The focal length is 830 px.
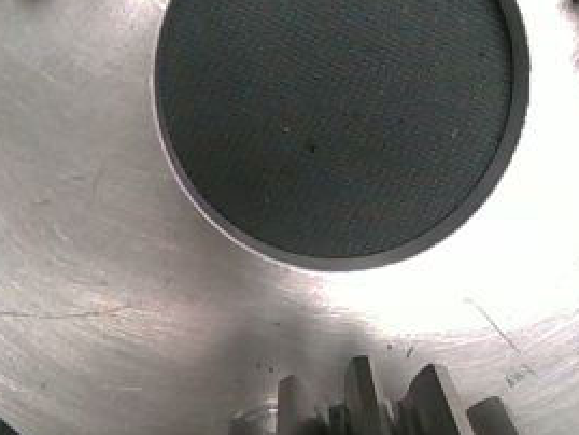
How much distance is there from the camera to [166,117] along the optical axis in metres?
0.119

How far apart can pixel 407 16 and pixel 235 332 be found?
5.1cm

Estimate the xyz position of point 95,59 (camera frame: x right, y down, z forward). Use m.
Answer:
(-0.026, -0.021, 0.113)

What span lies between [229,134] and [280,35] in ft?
0.051

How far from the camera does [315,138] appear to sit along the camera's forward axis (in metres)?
0.121

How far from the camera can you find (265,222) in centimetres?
12.3

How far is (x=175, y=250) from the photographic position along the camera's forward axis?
118mm

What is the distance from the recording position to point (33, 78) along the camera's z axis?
113 mm

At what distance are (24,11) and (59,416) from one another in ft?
0.187

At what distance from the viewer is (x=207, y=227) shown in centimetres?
11.7

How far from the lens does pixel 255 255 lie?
11.8 cm

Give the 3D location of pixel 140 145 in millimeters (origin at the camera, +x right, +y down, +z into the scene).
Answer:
(-20, -10, 115)

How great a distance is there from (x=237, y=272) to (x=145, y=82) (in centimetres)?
2.9

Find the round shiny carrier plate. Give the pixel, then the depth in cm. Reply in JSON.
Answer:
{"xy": [20, 227], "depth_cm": 11.6}

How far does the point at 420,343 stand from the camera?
0.397 ft
